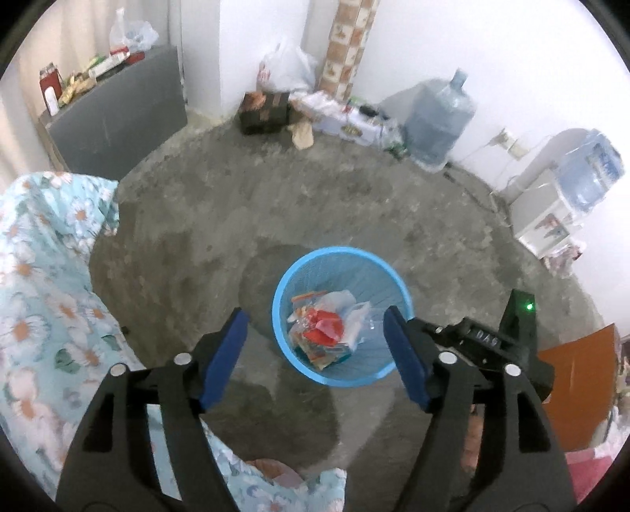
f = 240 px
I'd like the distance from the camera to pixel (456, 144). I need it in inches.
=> 39.2
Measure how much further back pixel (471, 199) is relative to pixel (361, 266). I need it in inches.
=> 18.8
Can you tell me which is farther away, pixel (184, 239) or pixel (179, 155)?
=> pixel (179, 155)
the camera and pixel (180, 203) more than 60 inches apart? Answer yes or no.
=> No
